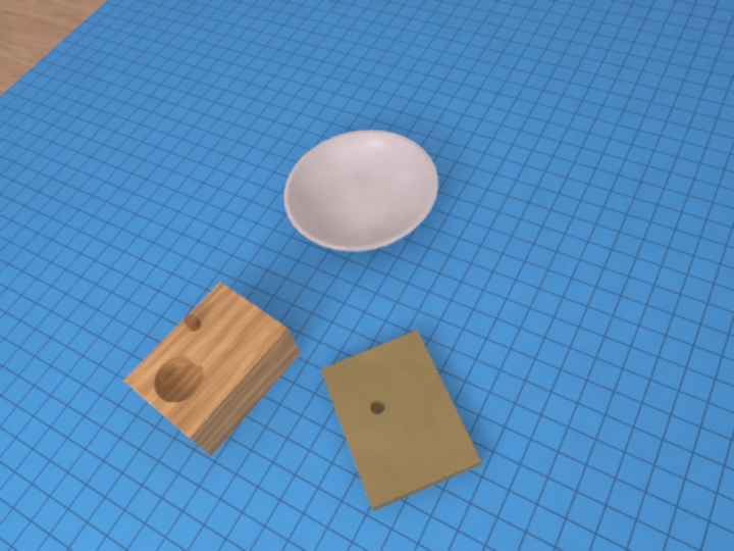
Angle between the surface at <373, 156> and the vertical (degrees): 51
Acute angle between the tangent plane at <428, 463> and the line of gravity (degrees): 90
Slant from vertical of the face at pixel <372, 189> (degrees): 90
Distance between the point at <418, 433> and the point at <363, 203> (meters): 0.20
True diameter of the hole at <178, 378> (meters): 0.03
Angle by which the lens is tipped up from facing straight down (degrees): 33
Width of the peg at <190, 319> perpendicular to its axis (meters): 0.01
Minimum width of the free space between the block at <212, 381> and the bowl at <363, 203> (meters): 0.07
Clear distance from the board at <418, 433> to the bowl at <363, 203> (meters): 0.07
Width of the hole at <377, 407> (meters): 0.01
